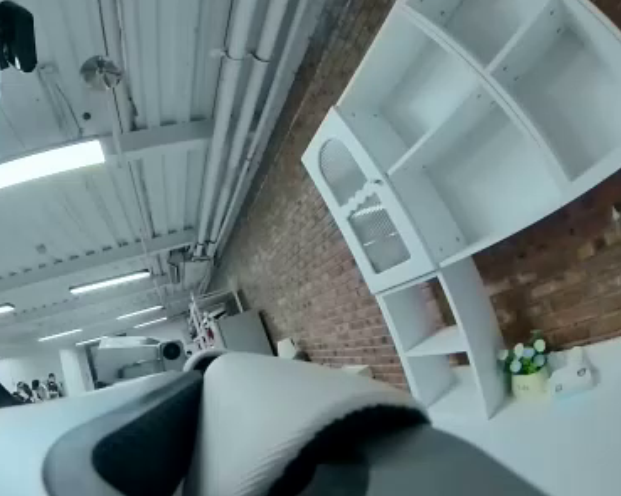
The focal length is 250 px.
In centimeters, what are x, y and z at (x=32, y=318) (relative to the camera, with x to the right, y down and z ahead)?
(-433.2, 121.3, 240.9)

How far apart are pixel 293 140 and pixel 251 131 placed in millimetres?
331

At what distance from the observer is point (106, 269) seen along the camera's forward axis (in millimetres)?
2792

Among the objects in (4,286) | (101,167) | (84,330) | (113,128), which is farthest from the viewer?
(84,330)

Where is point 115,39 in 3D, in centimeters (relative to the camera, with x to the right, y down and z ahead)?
(-95.9, -120.5, 89.2)

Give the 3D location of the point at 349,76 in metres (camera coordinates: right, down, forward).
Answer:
(0.236, -0.828, 1.175)

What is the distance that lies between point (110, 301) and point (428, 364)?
168.31 inches

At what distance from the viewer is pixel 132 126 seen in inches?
57.59

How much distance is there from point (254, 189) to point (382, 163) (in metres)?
1.65

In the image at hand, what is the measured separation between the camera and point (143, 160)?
5.944 ft

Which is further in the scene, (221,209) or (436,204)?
(221,209)

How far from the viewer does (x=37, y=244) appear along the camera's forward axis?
180.8cm

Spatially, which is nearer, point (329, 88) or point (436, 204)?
point (436, 204)

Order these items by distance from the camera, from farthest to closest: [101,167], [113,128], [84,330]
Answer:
[84,330] > [101,167] > [113,128]

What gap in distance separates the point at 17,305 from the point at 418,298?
5059mm

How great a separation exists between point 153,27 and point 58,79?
25.79 inches

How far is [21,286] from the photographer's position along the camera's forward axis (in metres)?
1.92

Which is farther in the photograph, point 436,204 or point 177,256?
point 177,256

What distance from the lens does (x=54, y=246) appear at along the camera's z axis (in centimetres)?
201.2

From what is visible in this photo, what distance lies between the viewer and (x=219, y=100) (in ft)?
4.30

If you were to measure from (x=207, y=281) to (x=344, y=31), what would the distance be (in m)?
4.00

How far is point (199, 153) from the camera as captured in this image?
211.2 cm

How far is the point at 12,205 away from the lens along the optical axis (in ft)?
4.05
